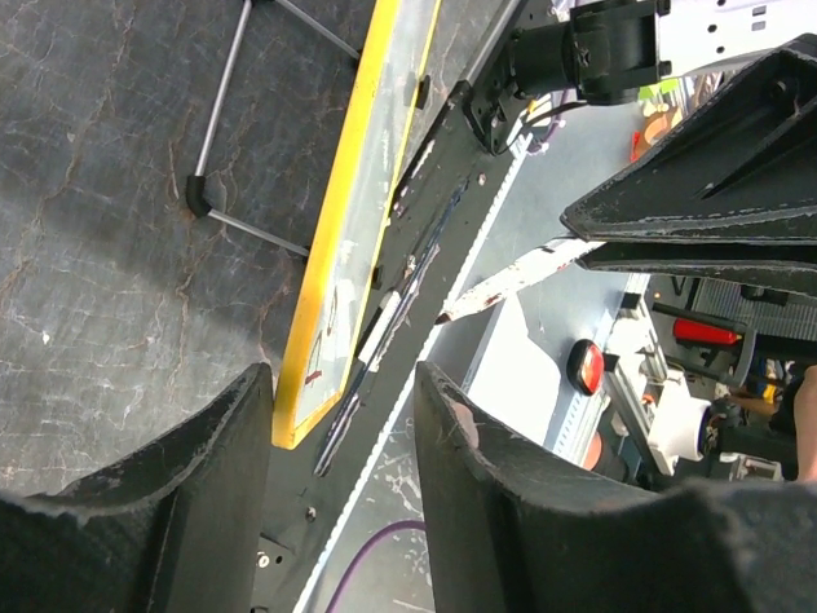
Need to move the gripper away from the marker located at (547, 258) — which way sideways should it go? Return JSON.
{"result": "left"}
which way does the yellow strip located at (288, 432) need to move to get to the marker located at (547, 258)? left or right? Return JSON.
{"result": "right"}
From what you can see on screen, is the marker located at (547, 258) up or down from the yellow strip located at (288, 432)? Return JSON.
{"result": "up"}
